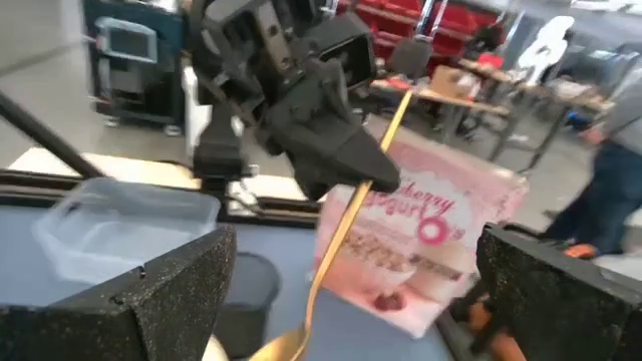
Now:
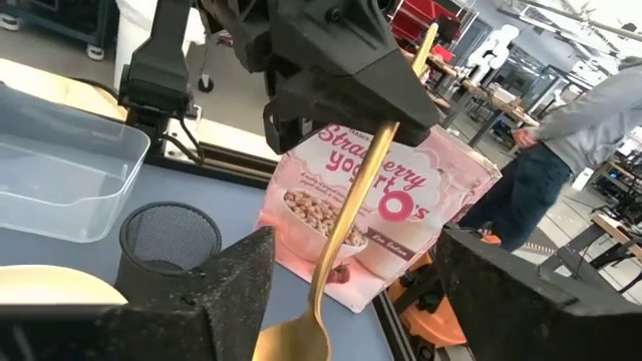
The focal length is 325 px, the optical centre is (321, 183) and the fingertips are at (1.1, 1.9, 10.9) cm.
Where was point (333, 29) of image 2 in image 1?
[316, 123]
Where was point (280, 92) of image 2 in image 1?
[297, 168]
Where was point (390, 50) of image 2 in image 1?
[355, 130]
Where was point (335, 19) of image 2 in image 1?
[317, 115]
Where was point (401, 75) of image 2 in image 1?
[365, 148]
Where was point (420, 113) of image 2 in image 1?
[383, 174]
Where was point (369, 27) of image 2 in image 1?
[340, 114]
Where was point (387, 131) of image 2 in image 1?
[364, 186]
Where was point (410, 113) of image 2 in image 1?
[374, 175]
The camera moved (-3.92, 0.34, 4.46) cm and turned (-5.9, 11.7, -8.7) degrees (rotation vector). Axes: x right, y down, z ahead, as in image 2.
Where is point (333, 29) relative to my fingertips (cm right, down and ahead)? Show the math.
Same point in image 1: (316, 123)
Lens distortion: small
Corrected for the turn = (316, 123) rotated by (5.9, -11.7, 8.7) degrees = (260, 81)
Disparity in x = 260 - 333 = -73 px
Pixels from centre = 260 - 321 = -61 px
Depth = (focal length × move right - pixels from centre × move ahead) / disparity = (325 × (-3.92) - (-61) × 4.46) / (-73) = (-1274 - (-272.06)) / (-73) = -1001.94 / (-73) = 13.7 cm
Right of the camera = (x - centre x) × depth / focal length = (333 - 321) × 13.7 / 325 = 0.5 cm
Down from the camera = (y - centre y) × depth / focal length = (29 - 183) × 13.7 / 325 = -6.5 cm
Offset = (right, down, depth) - fingertips = (0.5, -6.5, 13.7) - (1.1, 1.9, 10.9) = (-0.6, -8.4, 2.8) cm
If I closed now, would that point be between the fingertips? no
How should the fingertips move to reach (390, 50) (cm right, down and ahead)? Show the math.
Same point in image 1: (355, 130)
Lens distortion: small
Corrected for the turn = (355, 130) rotated by (5.9, -11.7, 8.7) degrees = (299, 96)
Disparity in x = 299 - 390 = -91 px
Pixels from centre = 299 - 321 = -22 px
Depth = (focal length × move right - pixels from centre × move ahead) / disparity = (325 × (-3.92) - (-22) × 4.46) / (-91) = (-1274 - (-98.12)) / (-91) = -1175.88 / (-91) = 12.9 cm
Right of the camera = (x - centre x) × depth / focal length = (390 - 321) × 12.9 / 325 = 2.7 cm
Down from the camera = (y - centre y) × depth / focal length = (50 - 183) × 12.9 / 325 = -5.3 cm
Offset = (right, down, depth) - fingertips = (2.7, -5.3, 12.9) - (1.1, 1.9, 10.9) = (1.6, -7.2, 2.0) cm
If I closed now, would that point be between the fingertips? no
